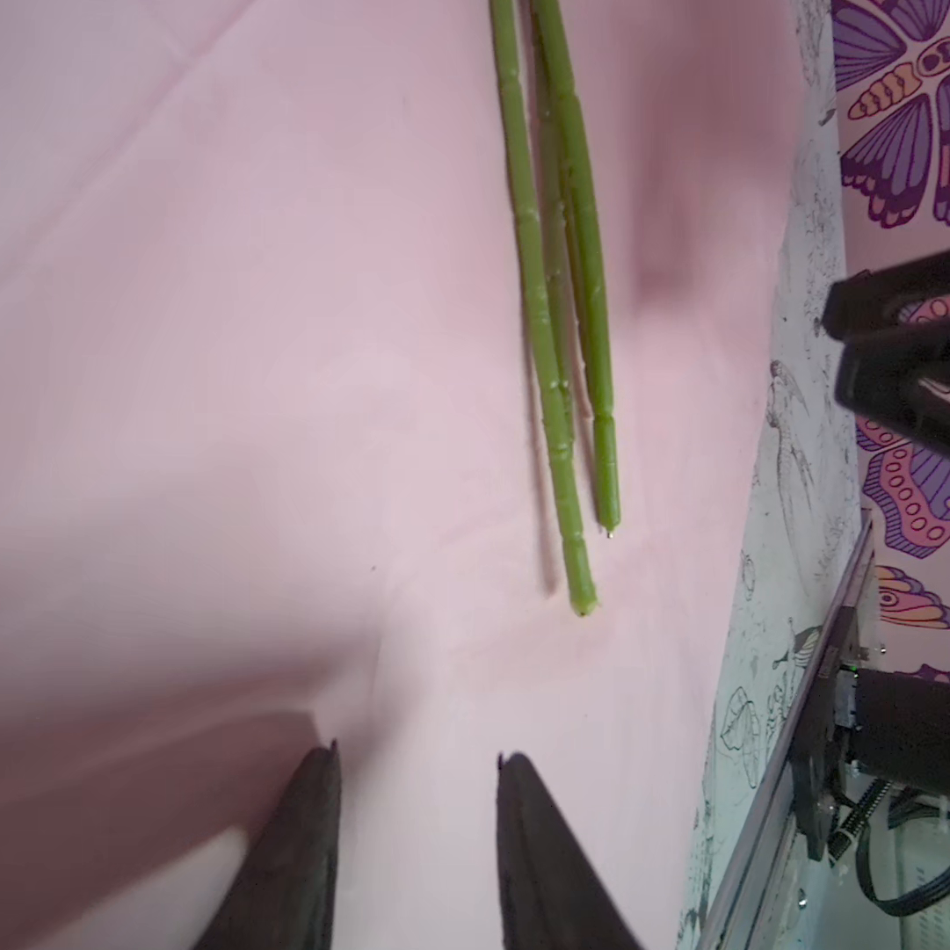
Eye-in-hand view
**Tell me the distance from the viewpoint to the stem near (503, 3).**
13.3 cm

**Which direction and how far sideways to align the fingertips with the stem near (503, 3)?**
Right by 2.2 cm

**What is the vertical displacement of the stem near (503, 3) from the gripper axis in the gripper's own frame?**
Up by 11.2 cm

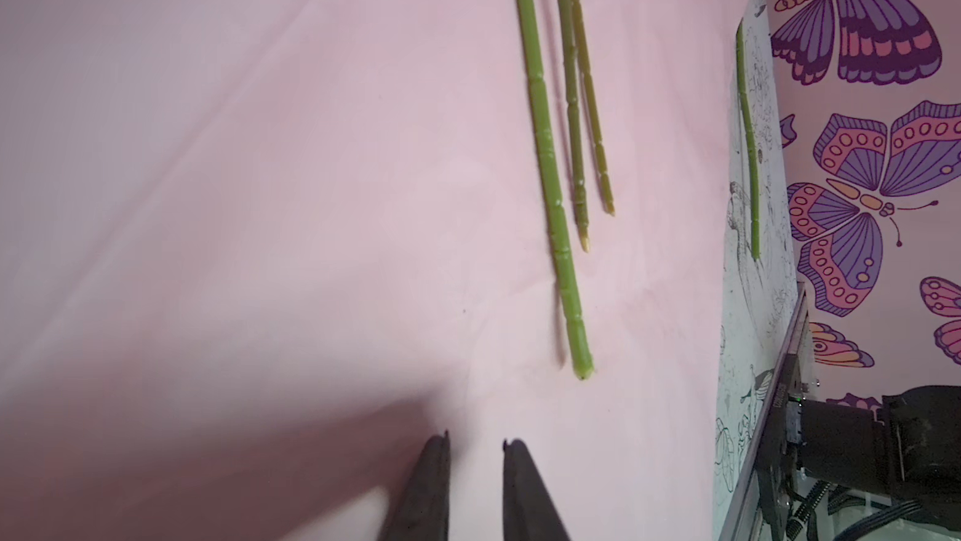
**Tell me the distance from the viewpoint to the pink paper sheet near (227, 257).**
6.6 cm

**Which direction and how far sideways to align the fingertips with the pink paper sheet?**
Left by 3.8 cm

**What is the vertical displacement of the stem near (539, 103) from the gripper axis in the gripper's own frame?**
Up by 6.2 cm

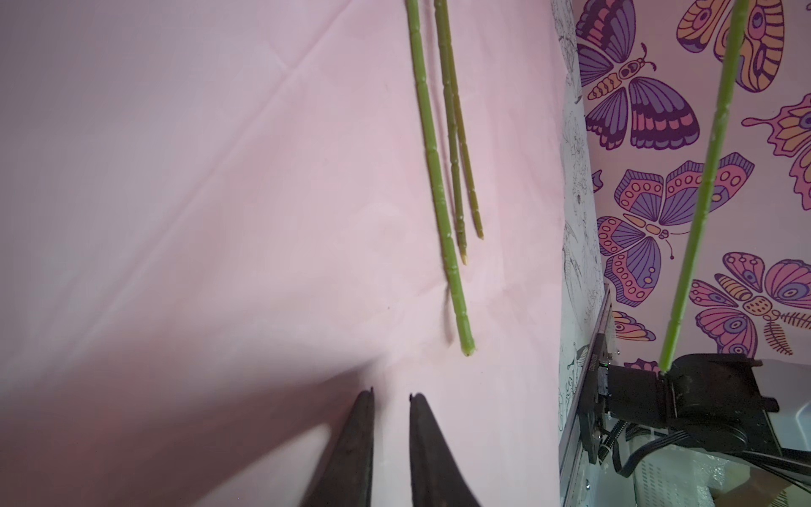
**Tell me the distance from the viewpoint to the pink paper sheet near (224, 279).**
6.5 cm

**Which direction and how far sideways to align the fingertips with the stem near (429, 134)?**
Right by 1.9 cm

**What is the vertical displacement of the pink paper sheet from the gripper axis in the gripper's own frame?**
Up by 5.3 cm

